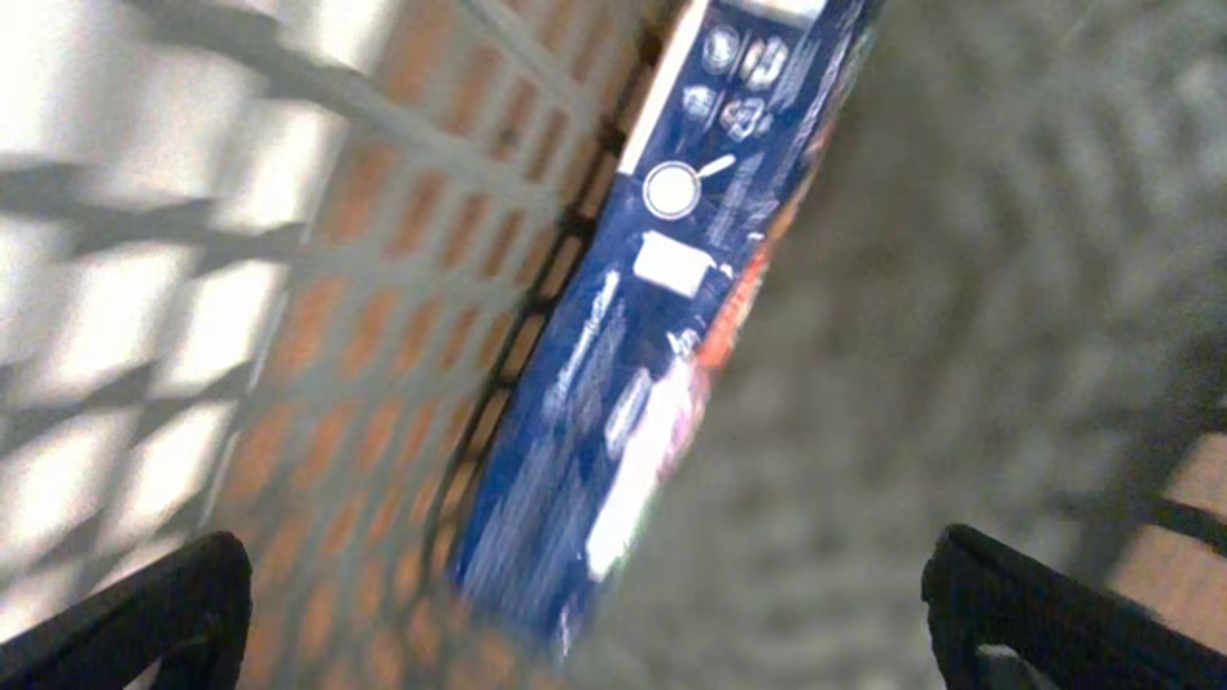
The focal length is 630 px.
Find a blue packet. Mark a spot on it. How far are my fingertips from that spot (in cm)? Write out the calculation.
Where the fingertips would meet: pixel (609, 566), depth: about 9.5 cm
Blue packet: pixel (760, 64), depth: about 18.9 cm
Ahead = object depth - fingertip depth = 18.9 - 9.5 = 9.4 cm
Right of the fingertips: about 4.5 cm
Down from the fingertips: about -12.0 cm
Distance = sqrt(ahead^2 + right^2 + down^2) = sqrt(9.4^2 + 4.5^2 + (-12.0)^2) = 15.9 cm
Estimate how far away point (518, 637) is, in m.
0.215
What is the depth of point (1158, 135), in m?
0.222
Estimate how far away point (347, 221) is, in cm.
14.0
